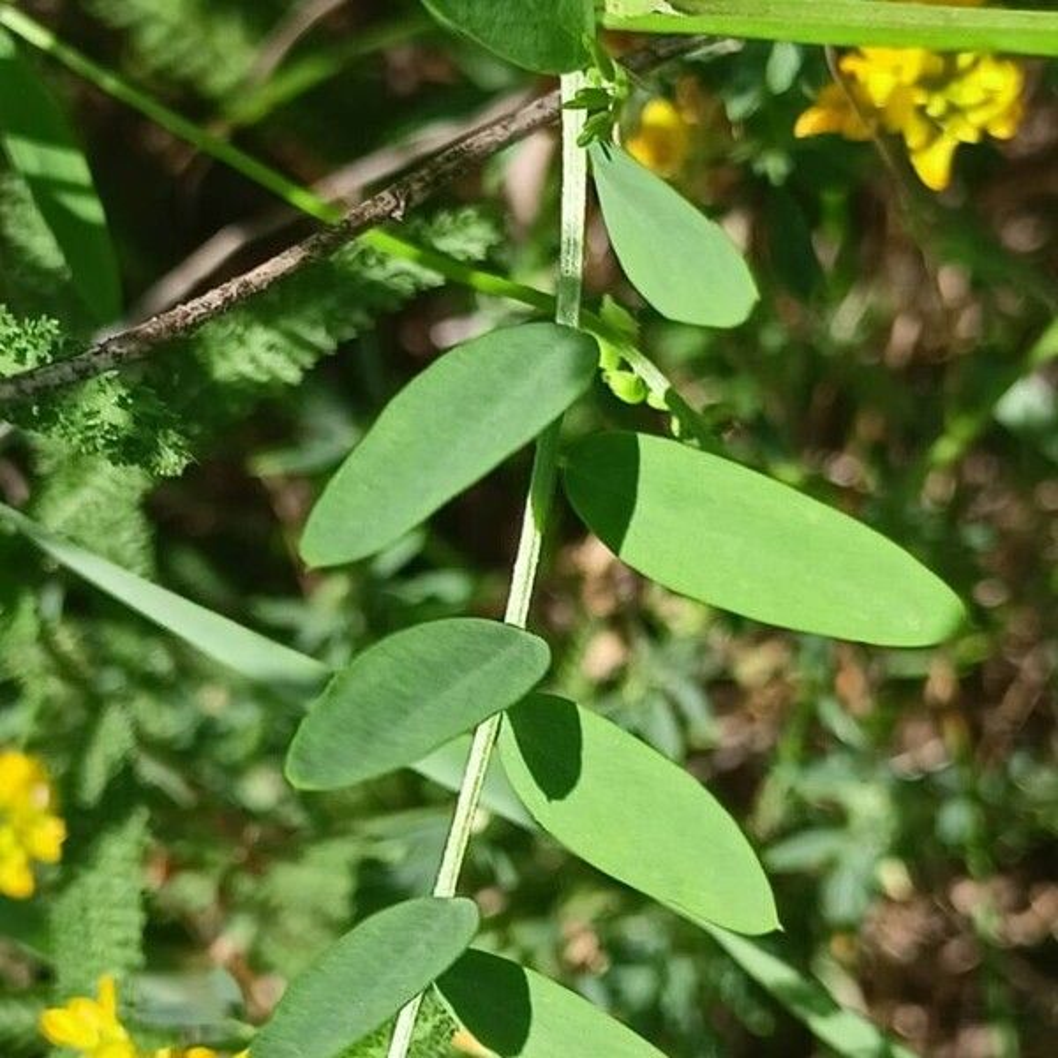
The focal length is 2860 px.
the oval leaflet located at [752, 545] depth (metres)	0.198
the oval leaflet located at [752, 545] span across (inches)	0.4
